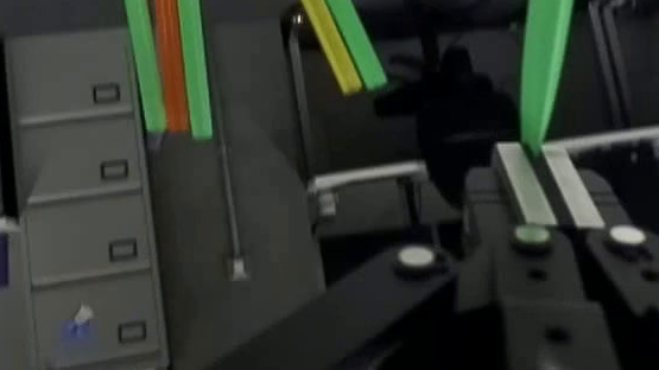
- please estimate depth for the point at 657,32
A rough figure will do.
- about 399 centimeters
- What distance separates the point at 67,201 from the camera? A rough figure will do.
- about 304 centimeters
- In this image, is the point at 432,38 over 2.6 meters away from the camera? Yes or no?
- yes
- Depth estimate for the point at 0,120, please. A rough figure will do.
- about 303 centimeters
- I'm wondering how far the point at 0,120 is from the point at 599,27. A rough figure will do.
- about 267 centimeters
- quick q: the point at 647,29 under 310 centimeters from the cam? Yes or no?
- no
